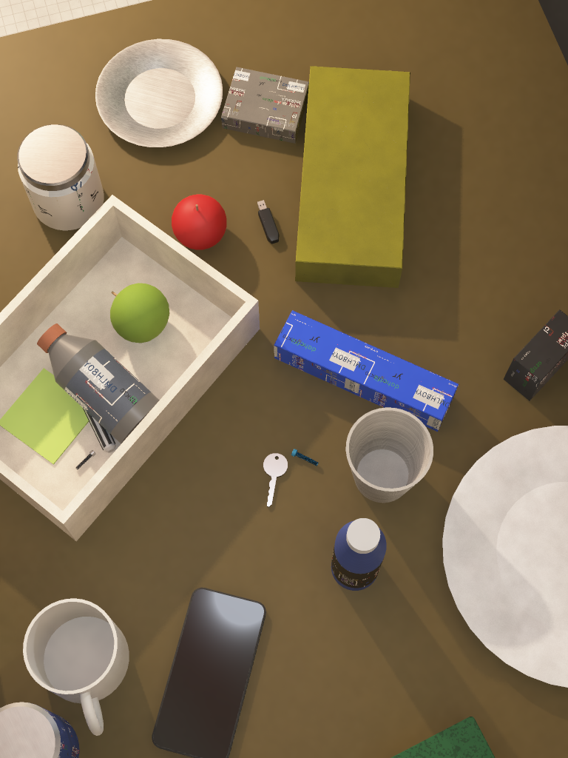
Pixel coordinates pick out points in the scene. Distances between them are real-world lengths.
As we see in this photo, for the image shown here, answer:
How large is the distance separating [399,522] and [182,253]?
36.0 cm

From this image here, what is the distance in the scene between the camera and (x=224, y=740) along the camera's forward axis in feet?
3.735

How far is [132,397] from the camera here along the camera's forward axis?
3.938 feet

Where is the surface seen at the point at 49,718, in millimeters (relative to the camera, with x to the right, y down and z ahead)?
(-207, 299, 1049)

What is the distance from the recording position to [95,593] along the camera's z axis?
119.6 centimetres

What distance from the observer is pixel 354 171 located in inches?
51.50

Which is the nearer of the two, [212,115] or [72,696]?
[72,696]

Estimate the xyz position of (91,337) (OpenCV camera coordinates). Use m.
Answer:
(-0.209, -0.045, 1.291)

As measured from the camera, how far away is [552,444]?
48.64 inches

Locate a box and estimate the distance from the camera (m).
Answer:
(265, 105), 1.367 m

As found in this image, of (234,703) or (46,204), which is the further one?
(46,204)

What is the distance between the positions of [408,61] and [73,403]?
57.2cm

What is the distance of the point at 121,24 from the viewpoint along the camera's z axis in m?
1.438

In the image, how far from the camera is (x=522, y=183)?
4.464 feet

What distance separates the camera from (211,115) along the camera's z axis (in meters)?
1.375

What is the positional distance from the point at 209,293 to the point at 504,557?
415 millimetres

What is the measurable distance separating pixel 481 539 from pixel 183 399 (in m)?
0.335

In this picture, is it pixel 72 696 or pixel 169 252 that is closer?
pixel 72 696
